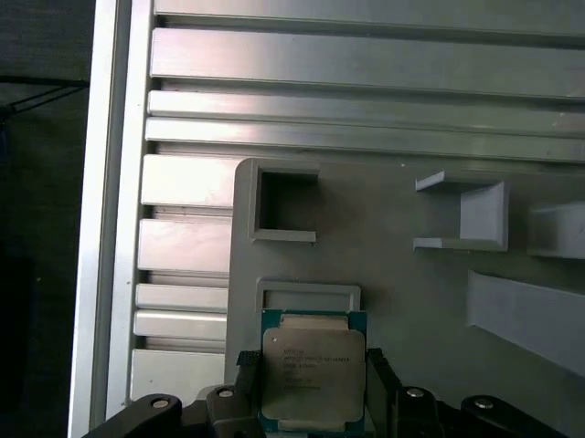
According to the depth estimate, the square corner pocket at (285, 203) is 21.5 cm from the camera.
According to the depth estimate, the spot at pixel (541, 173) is 21.7 cm from the camera.
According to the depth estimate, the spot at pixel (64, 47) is 109.9 cm from the camera.
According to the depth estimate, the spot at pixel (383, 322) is 21.3 cm from the camera.
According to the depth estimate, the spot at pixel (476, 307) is 20.7 cm from the camera.
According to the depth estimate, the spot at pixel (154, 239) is 22.2 cm from the camera.
